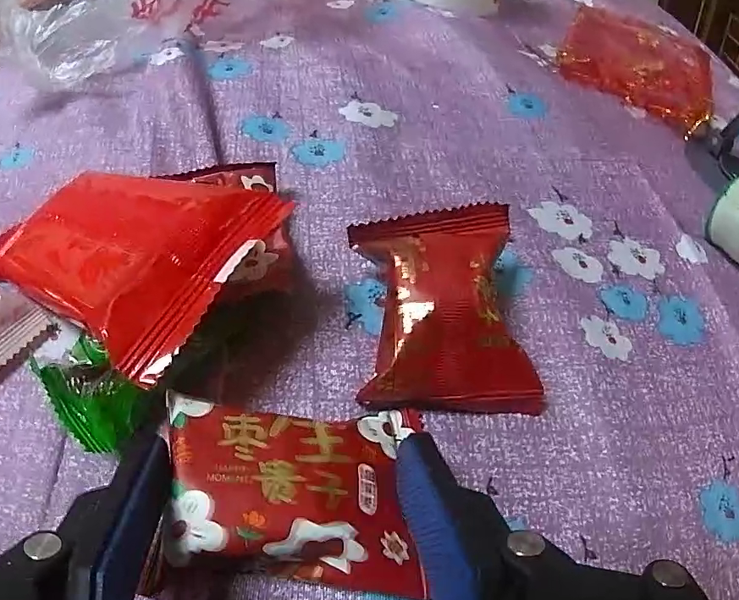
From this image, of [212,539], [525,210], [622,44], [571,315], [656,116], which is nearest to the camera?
[212,539]

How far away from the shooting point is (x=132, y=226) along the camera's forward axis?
0.437 feet

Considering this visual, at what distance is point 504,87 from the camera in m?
0.268

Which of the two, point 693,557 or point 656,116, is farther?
point 656,116

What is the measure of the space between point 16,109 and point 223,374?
232mm

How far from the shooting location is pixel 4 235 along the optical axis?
0.159m

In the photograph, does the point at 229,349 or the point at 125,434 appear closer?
the point at 125,434

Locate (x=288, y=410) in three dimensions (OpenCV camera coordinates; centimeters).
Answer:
(-2.2, 3.0, 13.9)

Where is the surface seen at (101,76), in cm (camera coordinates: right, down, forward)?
(-14.3, -12.6, 24.1)

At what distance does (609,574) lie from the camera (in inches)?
2.85

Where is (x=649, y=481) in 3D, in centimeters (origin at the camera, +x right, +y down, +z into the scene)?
(8.5, 5.2, 13.2)

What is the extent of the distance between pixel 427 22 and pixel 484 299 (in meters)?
0.262

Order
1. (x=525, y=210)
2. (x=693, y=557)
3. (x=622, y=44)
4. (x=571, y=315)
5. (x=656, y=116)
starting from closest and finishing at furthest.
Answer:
(x=693, y=557) → (x=571, y=315) → (x=525, y=210) → (x=656, y=116) → (x=622, y=44)

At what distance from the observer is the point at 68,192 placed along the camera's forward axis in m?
0.163

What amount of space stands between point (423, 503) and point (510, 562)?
0.090 feet

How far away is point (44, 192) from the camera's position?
0.635 feet

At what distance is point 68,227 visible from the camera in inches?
5.68

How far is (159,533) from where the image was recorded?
9.3cm

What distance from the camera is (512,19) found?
36.0 centimetres

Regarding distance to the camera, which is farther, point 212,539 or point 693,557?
point 693,557

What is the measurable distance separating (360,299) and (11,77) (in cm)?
30.0

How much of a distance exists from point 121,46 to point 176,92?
0.204 ft

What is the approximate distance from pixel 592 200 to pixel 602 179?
19mm
